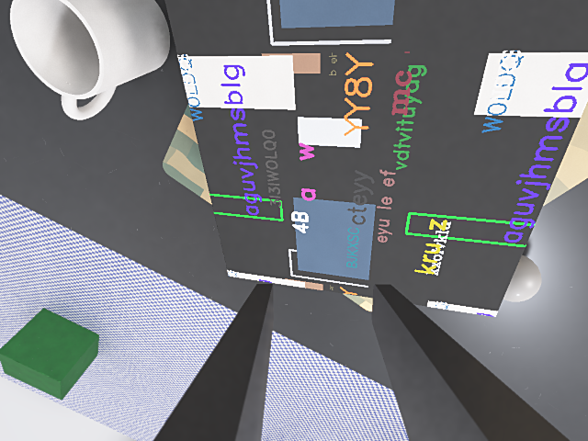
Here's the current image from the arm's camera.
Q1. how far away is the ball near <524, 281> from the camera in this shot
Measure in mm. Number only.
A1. 289

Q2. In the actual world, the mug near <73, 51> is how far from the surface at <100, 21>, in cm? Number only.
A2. 6.9

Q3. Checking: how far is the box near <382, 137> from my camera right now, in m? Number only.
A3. 0.200

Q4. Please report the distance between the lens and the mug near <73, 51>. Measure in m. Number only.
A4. 0.270

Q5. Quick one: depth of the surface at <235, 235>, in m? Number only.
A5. 0.275

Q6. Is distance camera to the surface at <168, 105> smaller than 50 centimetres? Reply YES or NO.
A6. YES

